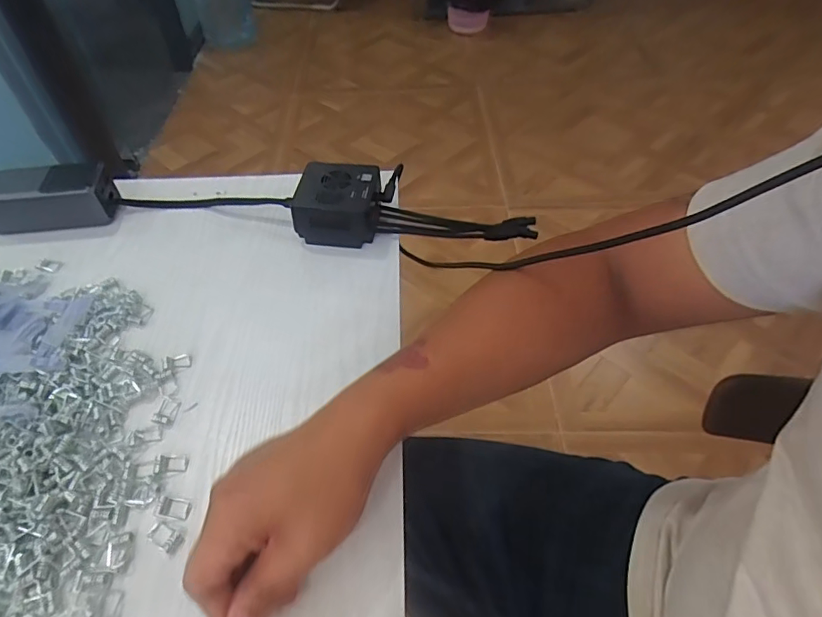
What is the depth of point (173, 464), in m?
0.366
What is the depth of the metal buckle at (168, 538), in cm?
33.6
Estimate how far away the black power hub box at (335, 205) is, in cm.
50.4
